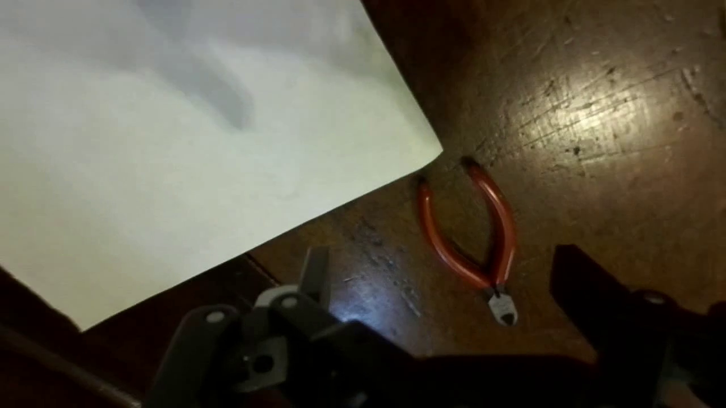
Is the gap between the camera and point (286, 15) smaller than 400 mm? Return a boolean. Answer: True
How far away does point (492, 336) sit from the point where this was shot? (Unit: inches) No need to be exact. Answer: About 12 in.
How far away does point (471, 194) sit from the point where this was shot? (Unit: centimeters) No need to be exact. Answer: About 23 cm.
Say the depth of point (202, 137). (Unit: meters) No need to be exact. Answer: About 0.22 m.
